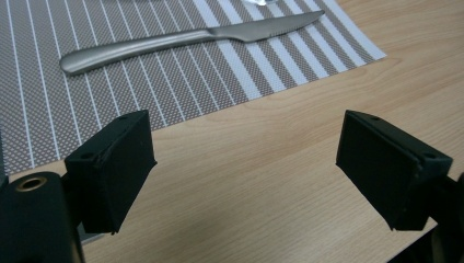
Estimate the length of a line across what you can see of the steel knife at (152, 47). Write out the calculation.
Actual span ~ 22.5 cm
Endpoints: (59, 65), (320, 17)
Span in pixels = sqrt((320 - 59)**2 + (65 - 17)**2) = 265 px
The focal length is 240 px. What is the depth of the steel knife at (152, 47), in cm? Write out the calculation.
Distance from the camera = focal length * actual span / span in pixels = 240 * 22.5 / 265 = 20.4 cm
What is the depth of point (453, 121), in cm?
20.8
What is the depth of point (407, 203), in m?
0.070
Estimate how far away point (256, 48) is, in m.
0.204
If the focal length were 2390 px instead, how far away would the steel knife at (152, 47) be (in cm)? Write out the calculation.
Distance from the camera = focal length * actual span / span in pixels = 2390 * 22.5 / 265 = 202.9 cm
